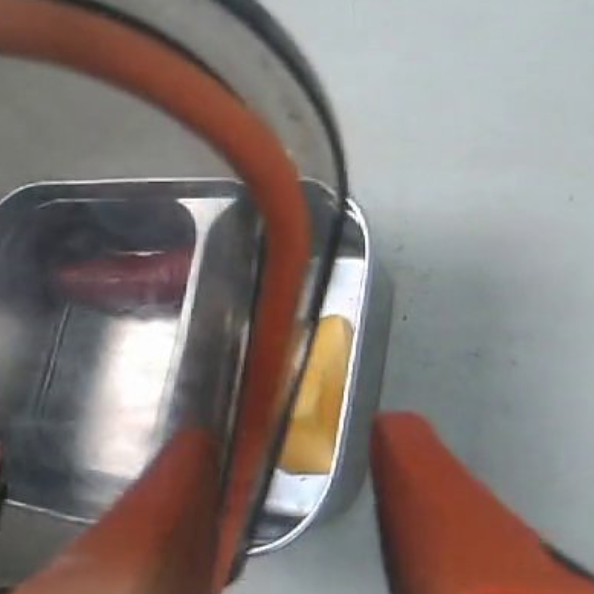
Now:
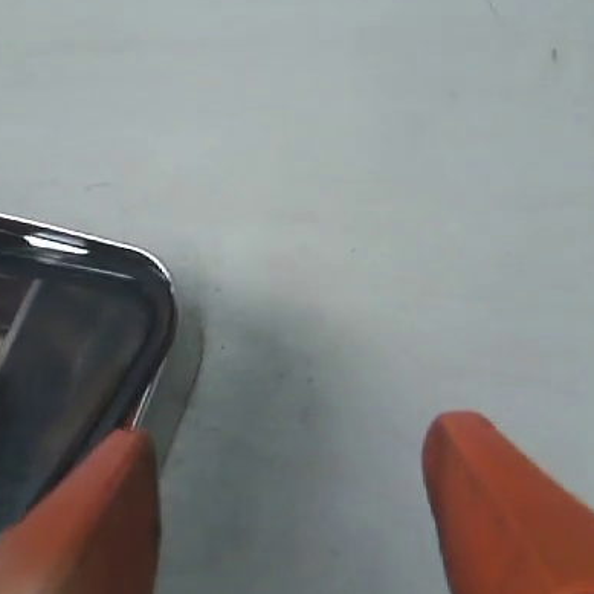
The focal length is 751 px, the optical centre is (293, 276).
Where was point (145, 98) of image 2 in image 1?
[302, 29]
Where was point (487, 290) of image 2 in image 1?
out of view
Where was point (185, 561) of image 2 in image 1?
[363, 567]
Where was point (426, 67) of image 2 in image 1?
out of view
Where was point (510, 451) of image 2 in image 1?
on the gripper
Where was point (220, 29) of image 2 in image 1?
out of view
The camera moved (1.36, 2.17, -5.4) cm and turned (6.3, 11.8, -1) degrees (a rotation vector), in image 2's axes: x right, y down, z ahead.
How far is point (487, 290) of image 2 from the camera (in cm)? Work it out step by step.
Match in image 1: out of view, so can't triangulate
Depth ≈ 36.8 cm
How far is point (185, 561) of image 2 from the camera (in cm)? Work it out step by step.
Match in image 1: (363, 567)
Lens distortion: small
Corrected for the turn = (363, 567) rotated by (-6.3, -11.8, 1) degrees = (201, 668)
Disparity in y = 668 - 561 = 107 px
Pixels from centre = 668 - 276 = 392 px
Depth = (focal length × move down - pixels from centre × move ahead) / disparity = (751 × 2.17 - 392 × (-5.4)) / 107 = (1629.67 - (-2116.8)) / 107 = 3746.47 / 107 = 35.0 cm
